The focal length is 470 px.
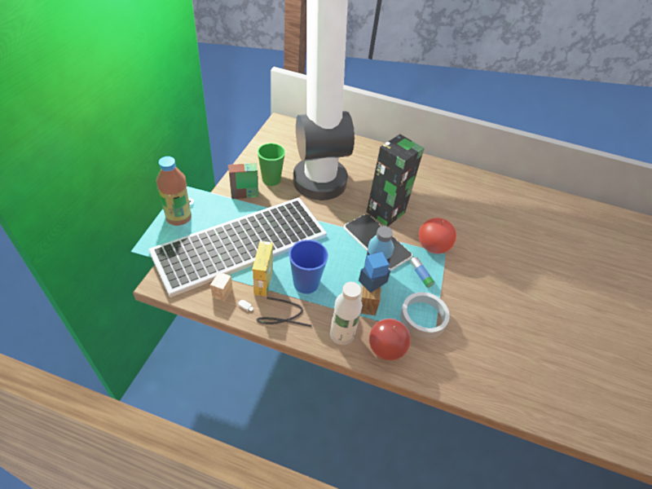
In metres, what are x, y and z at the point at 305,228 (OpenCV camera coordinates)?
(-0.046, -0.035, 1.040)

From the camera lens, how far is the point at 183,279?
36.28 inches

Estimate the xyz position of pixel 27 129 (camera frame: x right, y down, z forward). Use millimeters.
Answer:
(-542, -208, 846)

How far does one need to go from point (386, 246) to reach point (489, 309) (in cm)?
26.2

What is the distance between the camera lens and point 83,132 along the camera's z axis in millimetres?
982

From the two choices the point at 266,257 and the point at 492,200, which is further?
the point at 492,200

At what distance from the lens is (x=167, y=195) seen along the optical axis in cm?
96.8

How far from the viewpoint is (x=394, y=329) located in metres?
0.826

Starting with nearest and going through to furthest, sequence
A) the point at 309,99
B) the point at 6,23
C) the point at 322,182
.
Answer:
1. the point at 6,23
2. the point at 309,99
3. the point at 322,182

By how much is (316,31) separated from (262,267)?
46.8cm

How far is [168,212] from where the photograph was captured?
100.8 cm

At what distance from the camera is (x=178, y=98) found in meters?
1.285

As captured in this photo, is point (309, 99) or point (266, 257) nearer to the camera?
point (266, 257)

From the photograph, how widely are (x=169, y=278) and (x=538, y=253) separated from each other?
2.680 feet

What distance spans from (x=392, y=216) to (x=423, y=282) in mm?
180

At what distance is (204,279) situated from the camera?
3.053 ft

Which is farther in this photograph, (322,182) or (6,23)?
(322,182)

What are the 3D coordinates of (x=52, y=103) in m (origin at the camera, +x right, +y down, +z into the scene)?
(-0.517, -0.268, 0.882)

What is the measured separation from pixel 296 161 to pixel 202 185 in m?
0.504

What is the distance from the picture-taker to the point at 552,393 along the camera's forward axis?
84.8cm

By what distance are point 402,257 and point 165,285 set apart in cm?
49.5

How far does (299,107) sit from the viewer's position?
4.360 feet

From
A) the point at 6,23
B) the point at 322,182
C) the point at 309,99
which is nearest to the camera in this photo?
the point at 6,23
